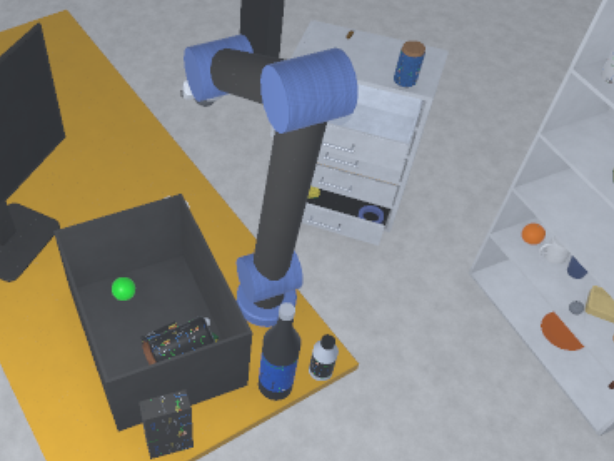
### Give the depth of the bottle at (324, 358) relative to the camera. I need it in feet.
4.9 ft.

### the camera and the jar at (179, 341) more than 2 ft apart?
Yep.

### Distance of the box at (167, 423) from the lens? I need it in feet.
4.3 ft.

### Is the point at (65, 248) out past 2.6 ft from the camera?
Yep.

